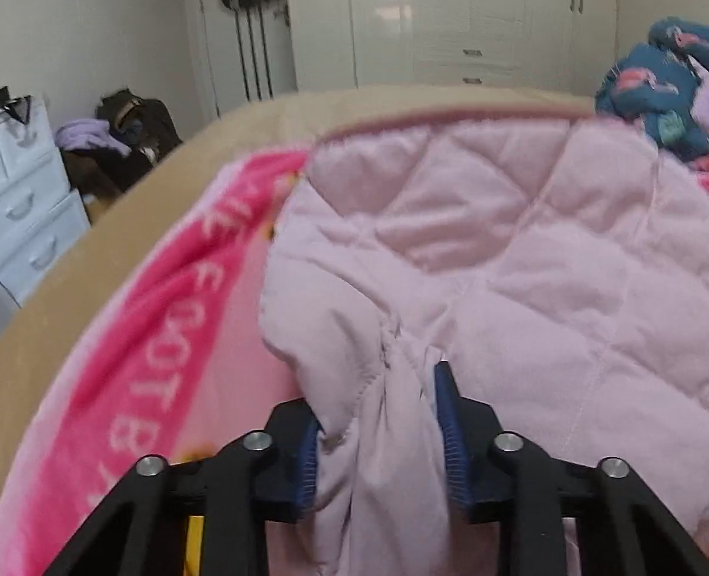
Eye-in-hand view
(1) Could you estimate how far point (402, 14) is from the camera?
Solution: Around 1832 millimeters
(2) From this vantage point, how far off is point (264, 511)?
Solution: Around 65 millimeters
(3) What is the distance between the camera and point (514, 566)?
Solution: Around 42 millimeters
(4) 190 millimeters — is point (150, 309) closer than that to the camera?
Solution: No
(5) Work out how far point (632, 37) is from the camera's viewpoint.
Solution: Around 1498 millimeters
